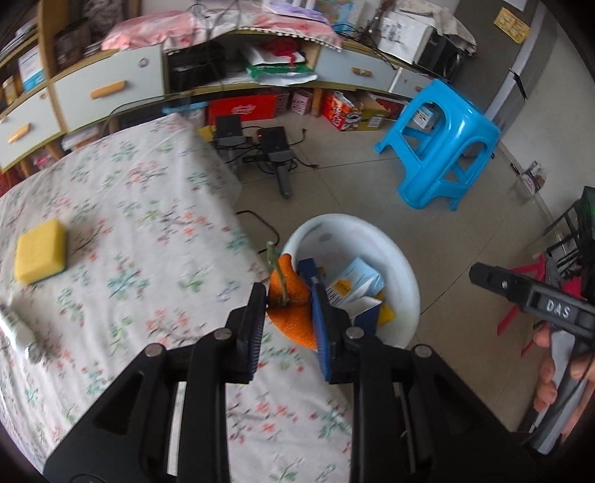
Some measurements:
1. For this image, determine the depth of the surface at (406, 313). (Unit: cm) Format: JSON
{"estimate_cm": 25.4}
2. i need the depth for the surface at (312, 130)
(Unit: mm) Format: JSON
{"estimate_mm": 923}
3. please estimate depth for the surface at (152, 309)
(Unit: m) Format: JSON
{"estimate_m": 0.173}
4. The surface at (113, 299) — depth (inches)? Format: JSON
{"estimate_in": 6.6}
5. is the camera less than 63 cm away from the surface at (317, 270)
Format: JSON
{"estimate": true}
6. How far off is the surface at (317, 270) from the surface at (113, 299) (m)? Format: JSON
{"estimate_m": 0.273}
